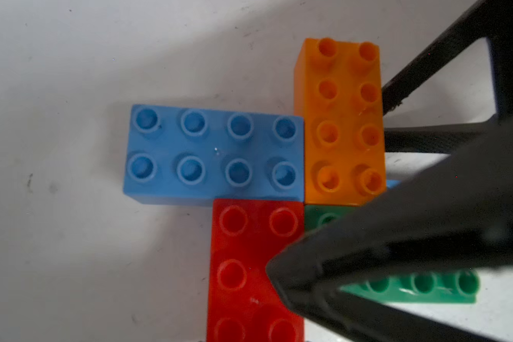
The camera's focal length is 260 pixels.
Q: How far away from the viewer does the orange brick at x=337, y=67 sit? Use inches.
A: 4.0in
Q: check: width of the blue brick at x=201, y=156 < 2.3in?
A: yes
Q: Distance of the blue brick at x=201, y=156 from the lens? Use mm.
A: 90mm
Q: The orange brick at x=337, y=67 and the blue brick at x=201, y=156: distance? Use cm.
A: 6.2cm
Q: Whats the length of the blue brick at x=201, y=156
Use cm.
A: 6.0cm
